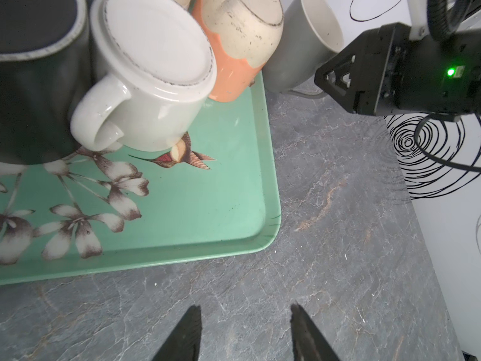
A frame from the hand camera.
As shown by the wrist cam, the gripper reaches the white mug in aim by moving up.
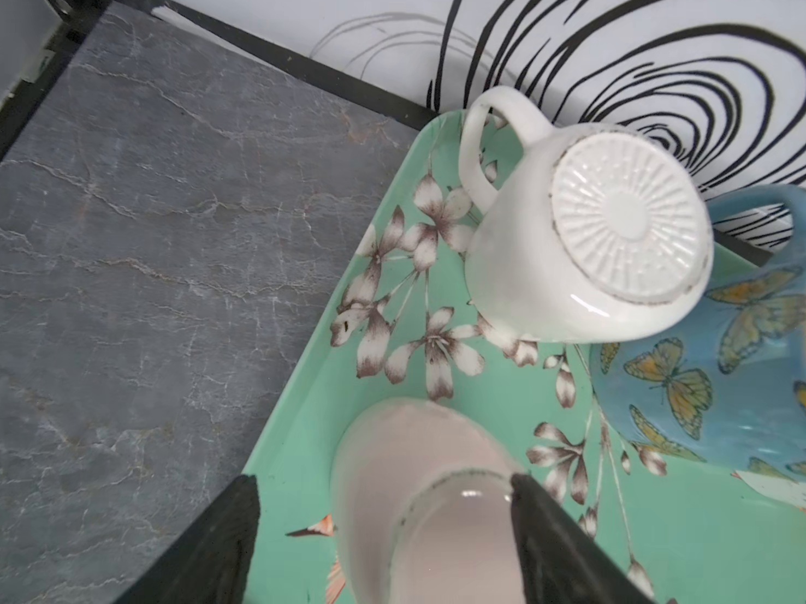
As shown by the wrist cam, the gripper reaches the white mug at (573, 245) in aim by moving up.
